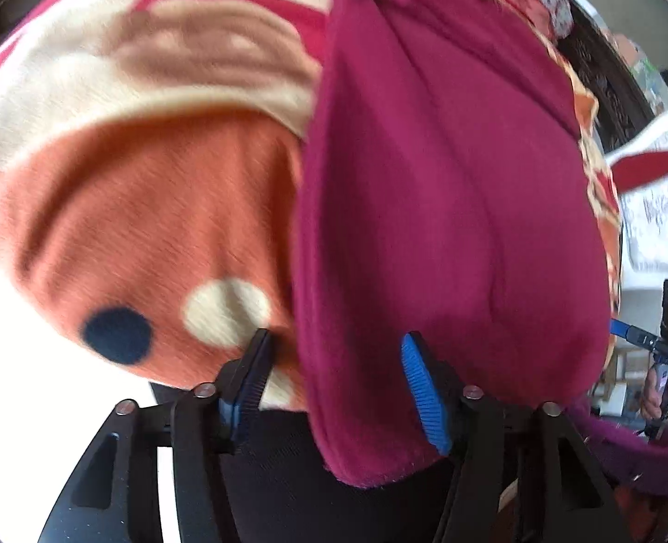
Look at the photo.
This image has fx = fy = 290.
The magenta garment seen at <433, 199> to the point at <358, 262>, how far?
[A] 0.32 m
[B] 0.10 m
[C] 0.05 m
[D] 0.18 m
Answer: C
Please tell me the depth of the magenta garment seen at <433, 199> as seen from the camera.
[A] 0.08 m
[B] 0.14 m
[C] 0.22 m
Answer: B
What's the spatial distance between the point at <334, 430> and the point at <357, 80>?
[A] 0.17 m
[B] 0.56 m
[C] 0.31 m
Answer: A
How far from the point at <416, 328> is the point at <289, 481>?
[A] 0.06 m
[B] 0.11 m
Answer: B
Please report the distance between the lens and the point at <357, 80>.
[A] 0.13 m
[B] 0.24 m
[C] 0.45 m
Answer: A
